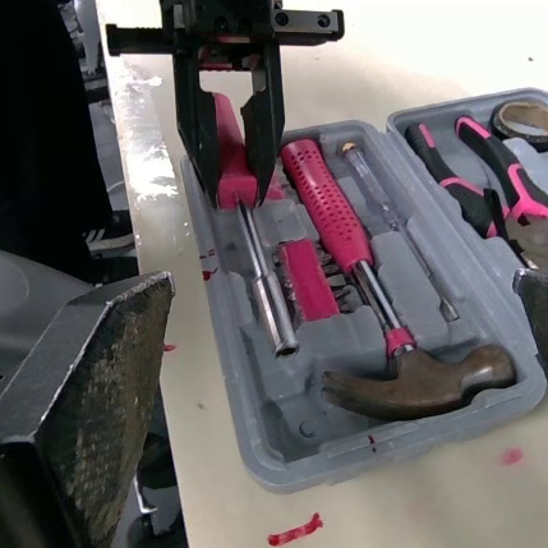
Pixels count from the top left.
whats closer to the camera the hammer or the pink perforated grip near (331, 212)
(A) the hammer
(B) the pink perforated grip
(A) the hammer
